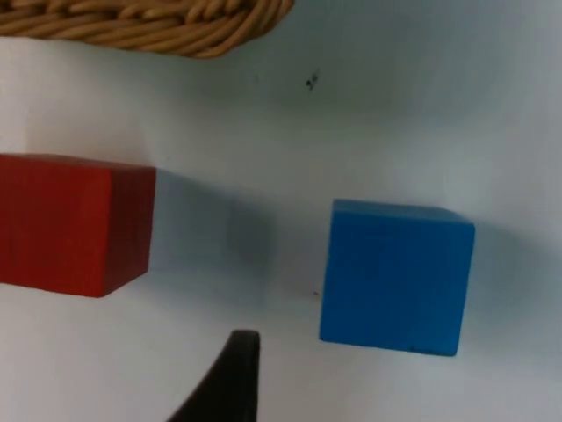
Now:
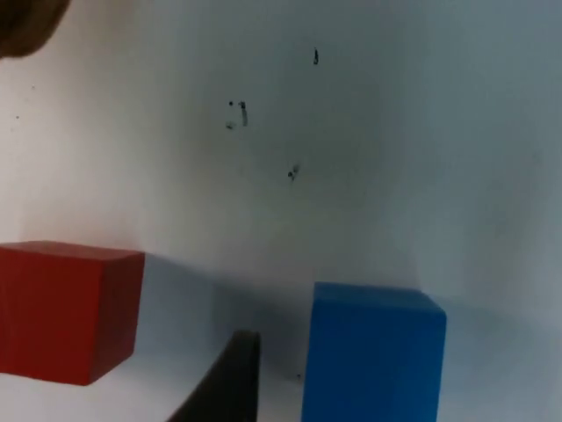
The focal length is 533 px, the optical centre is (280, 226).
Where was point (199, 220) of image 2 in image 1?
[212, 133]
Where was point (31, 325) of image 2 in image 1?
[39, 237]
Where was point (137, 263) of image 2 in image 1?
[148, 178]
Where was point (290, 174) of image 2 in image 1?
[308, 83]
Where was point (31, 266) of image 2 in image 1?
[36, 175]
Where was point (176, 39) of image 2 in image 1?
out of view
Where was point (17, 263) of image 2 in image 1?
[21, 172]
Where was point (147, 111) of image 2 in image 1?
hidden
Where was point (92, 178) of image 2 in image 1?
[97, 87]
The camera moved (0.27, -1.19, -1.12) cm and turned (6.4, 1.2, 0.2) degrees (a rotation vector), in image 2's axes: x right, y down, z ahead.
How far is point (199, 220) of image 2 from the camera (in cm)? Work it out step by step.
In image 1: (212, 133)
Lens distortion: small
With the camera's turn undone = (212, 133) rotated by (-6.4, -1.2, -0.2) degrees = (201, 194)
Disparity in y = 194 - 220 = -26 px
Pixels from centre = 194 - 226 = -32 px
Depth = (focal length * move down - pixels from centre * move ahead) / disparity = (533 * (-1.19) - (-32) * (-1.12)) / (-26) = (-634.27 - 35.84) / (-26) = -670.11 / (-26) = 25.8 cm
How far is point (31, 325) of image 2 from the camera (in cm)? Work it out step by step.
In image 1: (39, 237)
Lens distortion: small
With the camera's turn undone = (39, 237) rotated by (-6.4, -1.2, -0.2) degrees = (23, 298)
Disparity in y = 298 - 325 = -27 px
Pixels from centre = 298 - 226 = 72 px
Depth = (focal length * move down - pixels from centre * move ahead) / disparity = (533 * (-1.19) - 72 * (-1.12)) / (-27) = (-634.27 - (-80.64)) / (-27) = -553.63 / (-27) = 20.5 cm
